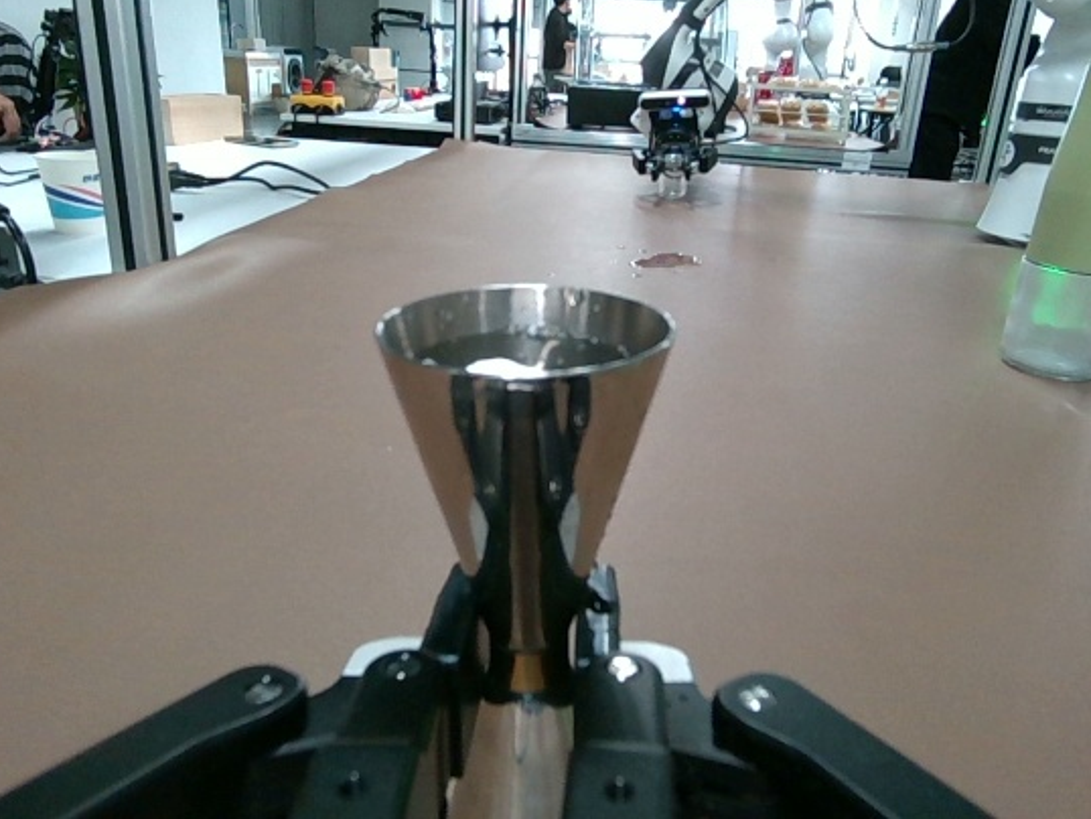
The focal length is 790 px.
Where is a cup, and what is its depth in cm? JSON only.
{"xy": [71, 171], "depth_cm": 85.1}
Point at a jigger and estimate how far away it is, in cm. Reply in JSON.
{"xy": [522, 382], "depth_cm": 10.8}
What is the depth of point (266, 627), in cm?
29.3
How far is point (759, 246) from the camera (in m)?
0.982
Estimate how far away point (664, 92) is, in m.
1.274
